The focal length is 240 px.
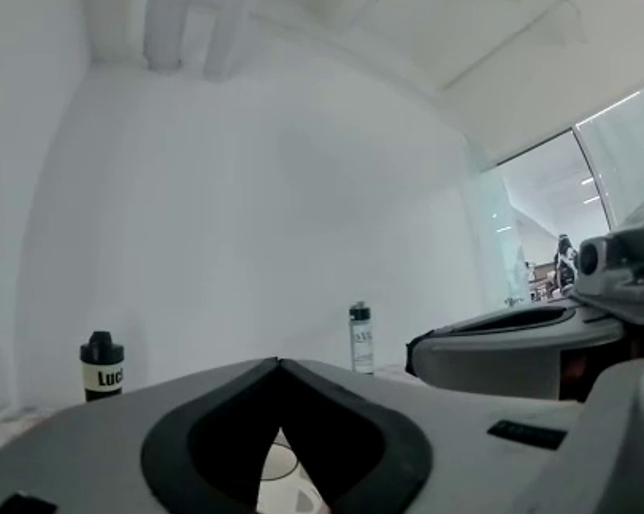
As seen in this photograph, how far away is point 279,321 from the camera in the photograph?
27.51 inches

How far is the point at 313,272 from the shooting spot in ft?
2.60

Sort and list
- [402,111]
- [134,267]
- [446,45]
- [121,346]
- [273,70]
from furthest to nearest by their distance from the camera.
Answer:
[446,45] > [402,111] > [273,70] > [134,267] > [121,346]

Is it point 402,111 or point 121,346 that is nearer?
point 121,346

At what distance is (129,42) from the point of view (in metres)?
0.46

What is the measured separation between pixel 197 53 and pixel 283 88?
1.279 feet

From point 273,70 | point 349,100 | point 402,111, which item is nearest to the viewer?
point 273,70

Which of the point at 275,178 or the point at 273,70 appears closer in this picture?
the point at 275,178

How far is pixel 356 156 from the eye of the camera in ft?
3.34

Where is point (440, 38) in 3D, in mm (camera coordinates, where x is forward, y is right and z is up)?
(1488, 1081, 1791)

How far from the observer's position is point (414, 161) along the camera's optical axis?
1.29 metres

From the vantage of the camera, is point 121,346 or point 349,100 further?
point 349,100

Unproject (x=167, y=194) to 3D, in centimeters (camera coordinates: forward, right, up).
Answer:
(56.9, -43.3, 17.3)

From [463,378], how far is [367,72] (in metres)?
1.73

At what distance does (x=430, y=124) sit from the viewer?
156.4 centimetres

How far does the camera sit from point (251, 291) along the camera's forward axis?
2.188 ft

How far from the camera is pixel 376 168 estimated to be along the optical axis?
1078 millimetres

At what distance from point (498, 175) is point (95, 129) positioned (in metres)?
3.04

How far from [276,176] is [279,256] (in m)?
0.28

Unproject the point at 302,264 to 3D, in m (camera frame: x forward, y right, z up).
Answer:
(0.774, -0.064, -0.024)

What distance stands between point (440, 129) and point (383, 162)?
37.74 inches

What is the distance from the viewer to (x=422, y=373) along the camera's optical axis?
119 mm

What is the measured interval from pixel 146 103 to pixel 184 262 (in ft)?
1.81
